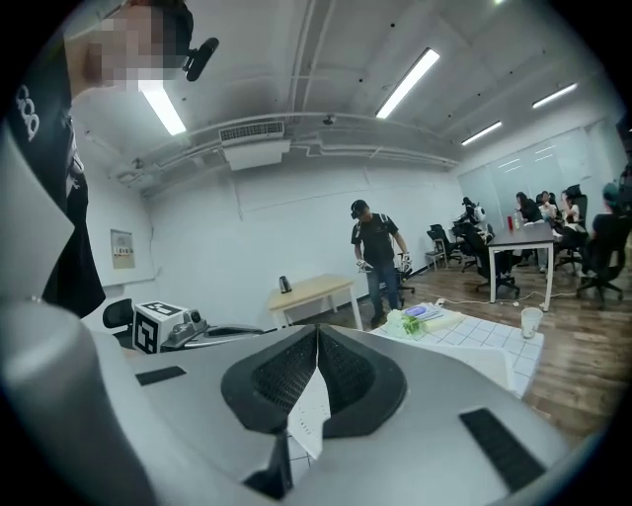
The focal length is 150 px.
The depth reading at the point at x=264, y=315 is 2.31 metres.
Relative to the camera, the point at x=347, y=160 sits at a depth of 2.86 metres.
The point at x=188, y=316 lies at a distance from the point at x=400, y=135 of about 4.84 metres.
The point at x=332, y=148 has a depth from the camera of 2.20 metres.
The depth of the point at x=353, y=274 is 2.73 metres.
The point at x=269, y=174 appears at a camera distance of 2.44 metres.
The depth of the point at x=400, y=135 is 3.01 metres.
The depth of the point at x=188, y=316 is 0.17 metres.
